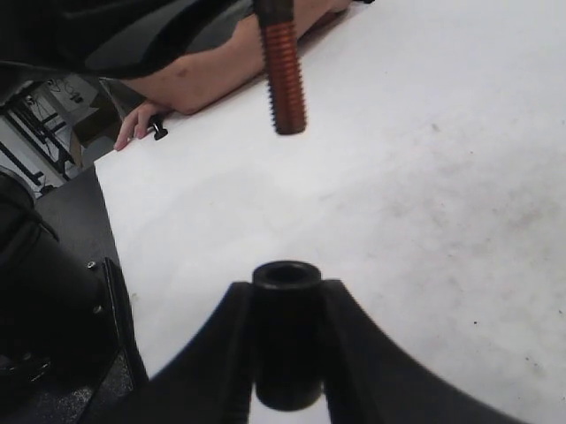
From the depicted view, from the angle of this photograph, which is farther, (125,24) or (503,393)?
(503,393)

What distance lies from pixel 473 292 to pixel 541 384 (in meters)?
0.065

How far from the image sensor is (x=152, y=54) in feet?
0.431

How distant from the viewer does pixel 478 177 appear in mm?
353

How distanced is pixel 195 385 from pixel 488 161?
1.147 ft

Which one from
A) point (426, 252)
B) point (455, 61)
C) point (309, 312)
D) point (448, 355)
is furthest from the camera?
point (455, 61)

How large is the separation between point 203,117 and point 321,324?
0.559 meters

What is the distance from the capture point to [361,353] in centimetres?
8.1

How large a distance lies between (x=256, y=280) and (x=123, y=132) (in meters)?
0.619

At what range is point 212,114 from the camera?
62.9 centimetres

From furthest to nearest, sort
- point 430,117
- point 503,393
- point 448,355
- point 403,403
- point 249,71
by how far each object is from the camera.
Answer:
point 249,71
point 430,117
point 448,355
point 503,393
point 403,403

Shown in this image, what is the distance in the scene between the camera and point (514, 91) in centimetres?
41.4

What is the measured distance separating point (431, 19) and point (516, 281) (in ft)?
1.378

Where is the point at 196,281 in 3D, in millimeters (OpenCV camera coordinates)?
(-80, 80, 391)

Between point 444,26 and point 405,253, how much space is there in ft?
1.192

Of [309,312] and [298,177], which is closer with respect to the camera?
[309,312]

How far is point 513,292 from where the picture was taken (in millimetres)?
274

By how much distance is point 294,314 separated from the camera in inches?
4.10

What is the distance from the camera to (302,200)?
41.6cm

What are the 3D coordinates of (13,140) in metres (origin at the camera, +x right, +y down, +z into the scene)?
(-1.461, -0.285, 2.351)

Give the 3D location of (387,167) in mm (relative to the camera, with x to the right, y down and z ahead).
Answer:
(95, -24, 405)

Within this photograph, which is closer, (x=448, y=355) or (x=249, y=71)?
(x=448, y=355)

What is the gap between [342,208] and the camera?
1.273ft
